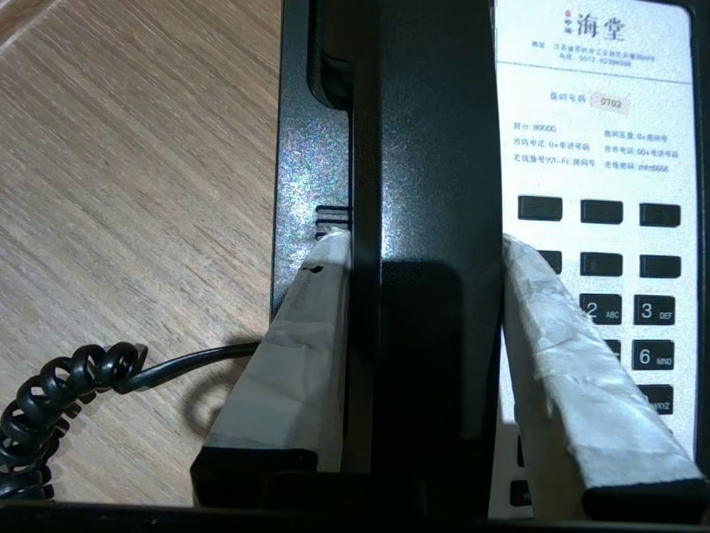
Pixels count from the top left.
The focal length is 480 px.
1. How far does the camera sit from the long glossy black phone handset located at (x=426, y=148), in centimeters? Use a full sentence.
The distance between the lens and the long glossy black phone handset located at (x=426, y=148) is 10.2 cm.
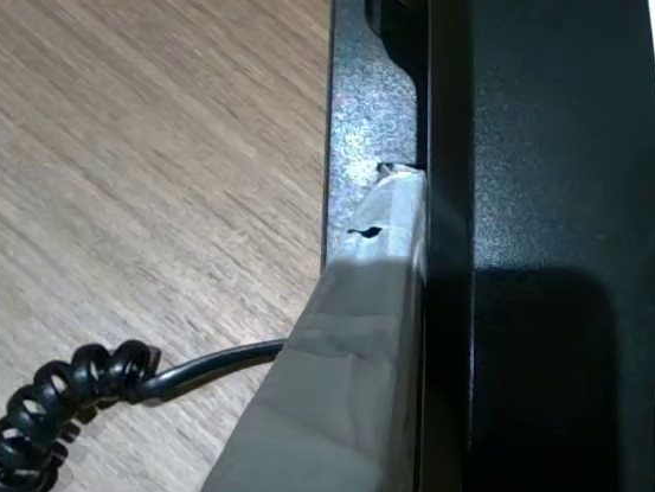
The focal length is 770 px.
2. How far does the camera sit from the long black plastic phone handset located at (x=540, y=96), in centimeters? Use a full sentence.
The distance between the lens and the long black plastic phone handset located at (x=540, y=96) is 9.9 cm.
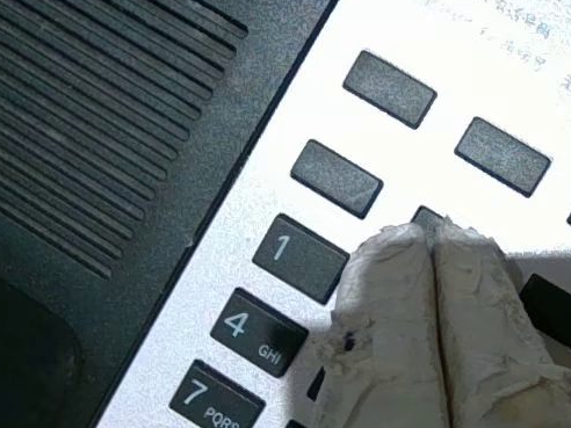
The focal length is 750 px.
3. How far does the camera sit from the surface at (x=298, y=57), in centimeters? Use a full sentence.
The distance between the lens and the surface at (x=298, y=57) is 12.7 cm.
